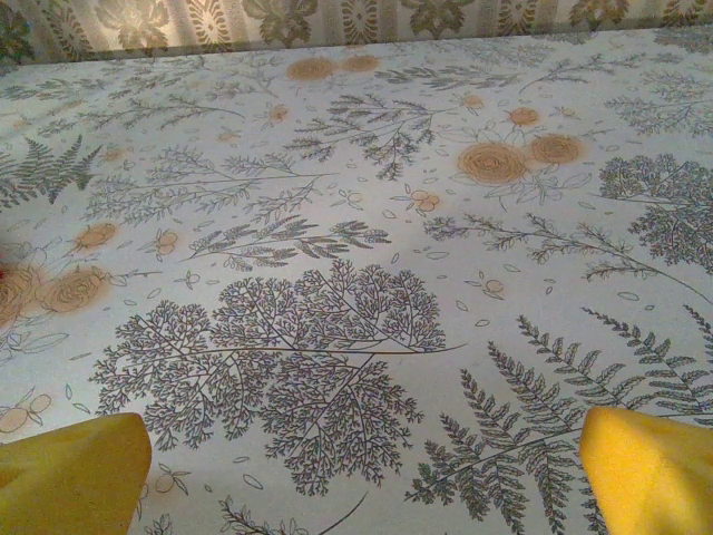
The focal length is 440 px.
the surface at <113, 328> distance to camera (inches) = 8
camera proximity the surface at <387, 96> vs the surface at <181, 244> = surface at <181, 244>
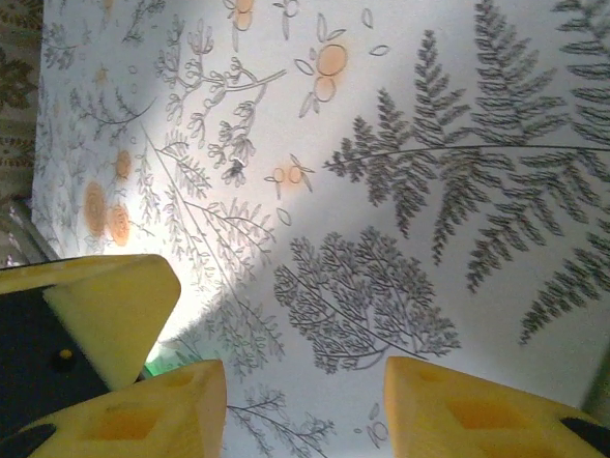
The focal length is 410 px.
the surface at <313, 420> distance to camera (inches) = 6
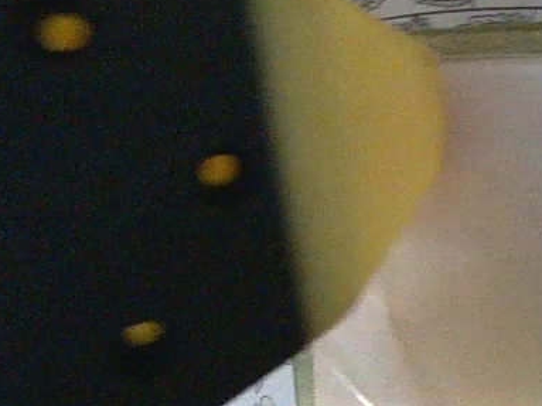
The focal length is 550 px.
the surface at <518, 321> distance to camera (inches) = 4
